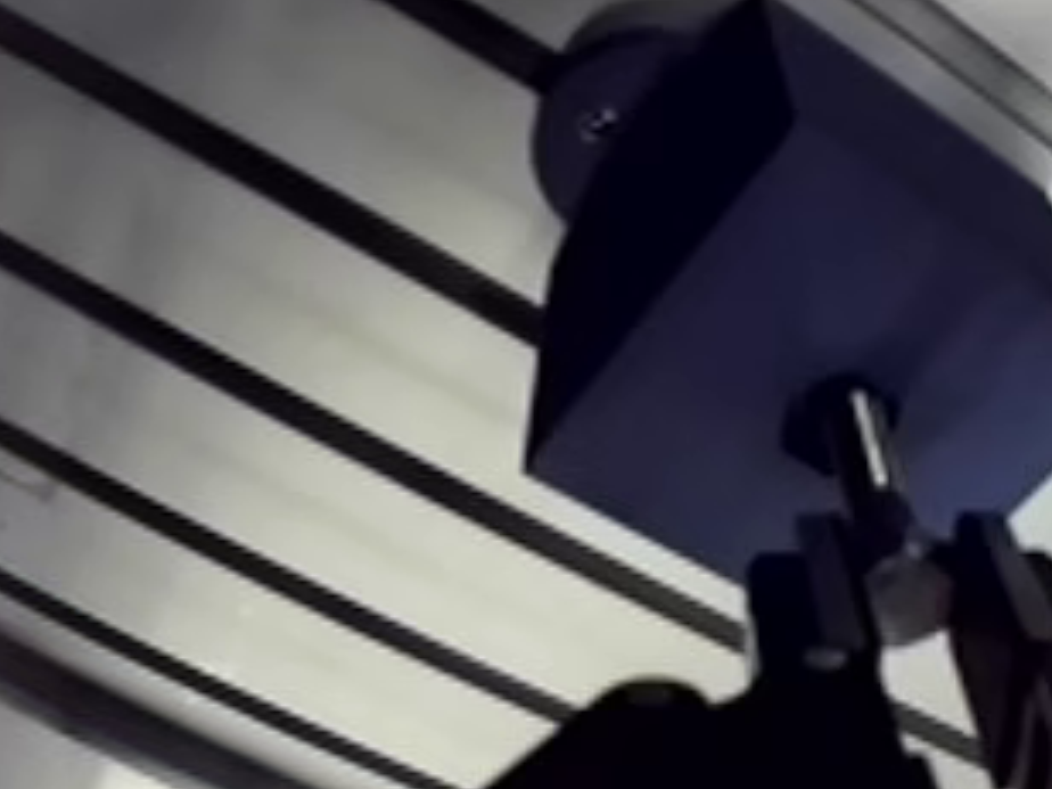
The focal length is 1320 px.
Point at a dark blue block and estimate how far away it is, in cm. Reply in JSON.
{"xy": [807, 237], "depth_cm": 18.9}
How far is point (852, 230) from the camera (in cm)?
18.9
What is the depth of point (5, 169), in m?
0.254
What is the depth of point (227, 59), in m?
0.242
